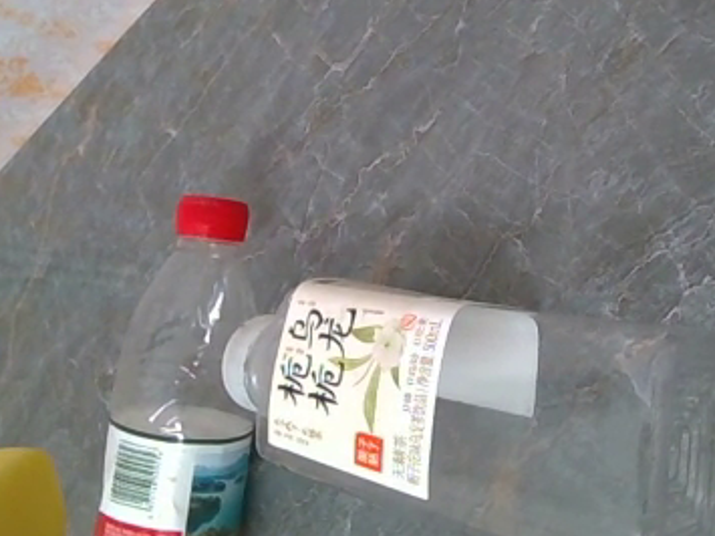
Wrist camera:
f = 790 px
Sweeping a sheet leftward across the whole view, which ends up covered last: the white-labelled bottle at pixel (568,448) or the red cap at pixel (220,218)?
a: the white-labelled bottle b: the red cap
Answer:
b: the red cap
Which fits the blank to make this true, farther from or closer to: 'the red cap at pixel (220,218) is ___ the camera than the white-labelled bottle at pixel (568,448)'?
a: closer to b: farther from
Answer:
b: farther from
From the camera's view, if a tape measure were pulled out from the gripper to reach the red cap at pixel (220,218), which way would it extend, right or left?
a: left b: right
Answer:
a: left
